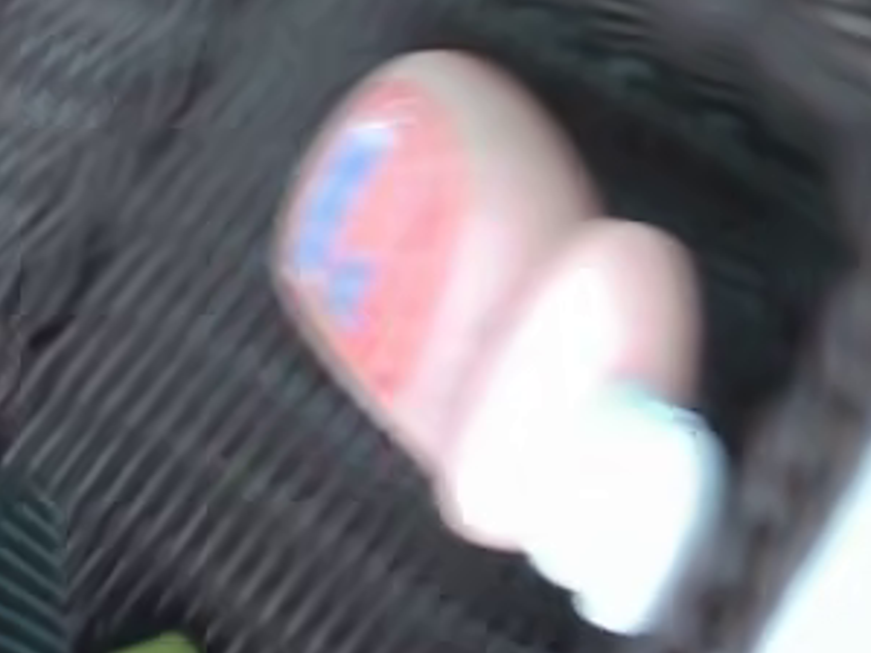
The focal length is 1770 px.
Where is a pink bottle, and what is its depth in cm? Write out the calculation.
Location: (511, 327)
Edge pixels: (409, 449), (633, 224)
Size in pixels = √((633 - 409)² + (449 - 224)²) = 317 px
Physical size ≈ 5.1 cm
Depth = focal length · physical size / size in pixels = 1770 · 5.1 / 317 = 28.5 cm
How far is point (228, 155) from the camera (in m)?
0.363
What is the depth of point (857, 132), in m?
0.265
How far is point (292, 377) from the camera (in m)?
0.355
